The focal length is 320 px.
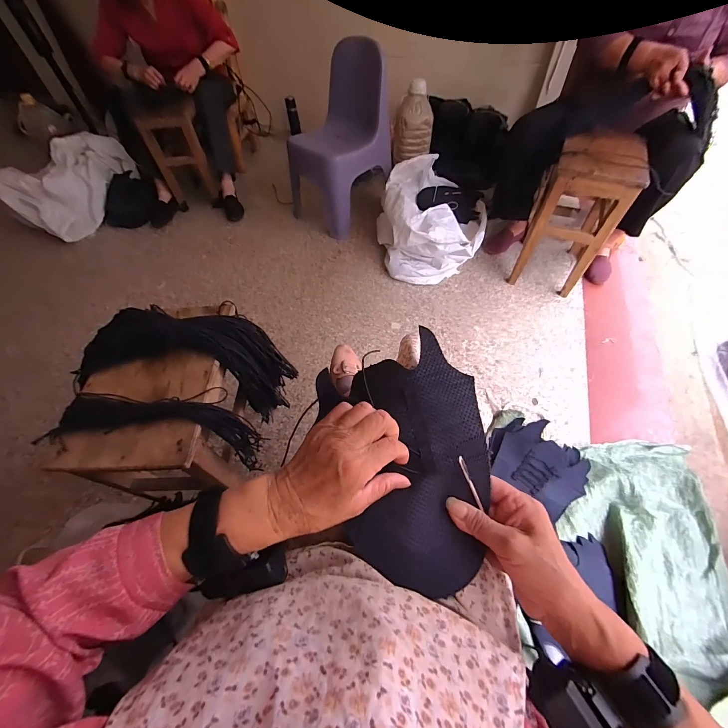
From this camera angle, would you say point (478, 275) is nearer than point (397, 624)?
No

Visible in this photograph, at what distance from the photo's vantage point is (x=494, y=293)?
1218 millimetres

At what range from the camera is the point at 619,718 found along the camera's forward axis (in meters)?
0.23

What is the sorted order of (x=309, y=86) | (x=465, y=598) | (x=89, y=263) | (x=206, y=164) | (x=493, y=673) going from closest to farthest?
(x=493, y=673)
(x=465, y=598)
(x=89, y=263)
(x=206, y=164)
(x=309, y=86)

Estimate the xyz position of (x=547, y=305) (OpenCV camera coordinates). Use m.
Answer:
(0.673, -0.215, 1.165)

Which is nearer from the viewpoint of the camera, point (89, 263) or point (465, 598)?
point (465, 598)

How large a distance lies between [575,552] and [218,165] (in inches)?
75.56

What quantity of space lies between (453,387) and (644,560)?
745mm

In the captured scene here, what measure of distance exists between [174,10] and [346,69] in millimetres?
792

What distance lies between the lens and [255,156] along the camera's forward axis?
1.90 m

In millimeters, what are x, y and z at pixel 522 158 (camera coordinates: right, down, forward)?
(582, -754, 1166)

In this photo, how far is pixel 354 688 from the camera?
0.590 ft

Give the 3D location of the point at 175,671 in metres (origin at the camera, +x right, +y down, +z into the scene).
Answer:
(-0.122, 0.199, 0.205)

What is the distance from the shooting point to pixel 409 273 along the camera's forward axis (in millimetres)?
1221

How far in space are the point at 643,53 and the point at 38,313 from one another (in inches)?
77.89

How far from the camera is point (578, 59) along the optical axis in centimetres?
111.5

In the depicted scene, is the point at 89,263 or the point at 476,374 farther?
the point at 89,263

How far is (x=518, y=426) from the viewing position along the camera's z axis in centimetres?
84.4

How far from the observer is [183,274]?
1255mm

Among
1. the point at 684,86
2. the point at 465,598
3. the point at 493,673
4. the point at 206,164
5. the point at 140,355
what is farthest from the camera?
the point at 206,164

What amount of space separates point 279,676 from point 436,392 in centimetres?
25.2

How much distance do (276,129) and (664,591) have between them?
8.248 feet

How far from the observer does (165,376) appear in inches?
21.64
